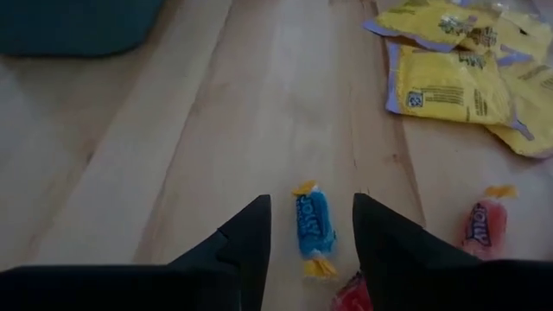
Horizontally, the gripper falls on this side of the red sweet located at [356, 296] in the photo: left
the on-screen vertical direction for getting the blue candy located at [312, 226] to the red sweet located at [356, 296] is down
